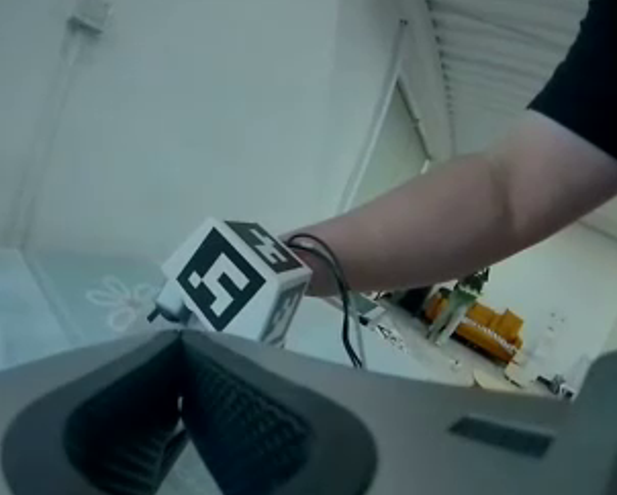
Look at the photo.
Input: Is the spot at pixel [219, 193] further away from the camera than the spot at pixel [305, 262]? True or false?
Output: True
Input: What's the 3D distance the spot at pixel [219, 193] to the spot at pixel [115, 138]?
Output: Approximately 49.8 centimeters
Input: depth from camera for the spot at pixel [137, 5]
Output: Approximately 52.4 centimeters
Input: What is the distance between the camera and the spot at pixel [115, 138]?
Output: Approximately 65.3 centimeters
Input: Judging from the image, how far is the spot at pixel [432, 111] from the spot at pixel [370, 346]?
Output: Approximately 352.2 centimeters
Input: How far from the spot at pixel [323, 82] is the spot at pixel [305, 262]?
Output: Approximately 139.8 centimeters
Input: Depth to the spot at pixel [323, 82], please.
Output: Approximately 141.0 centimeters
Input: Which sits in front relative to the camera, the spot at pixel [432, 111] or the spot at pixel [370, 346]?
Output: The spot at pixel [370, 346]
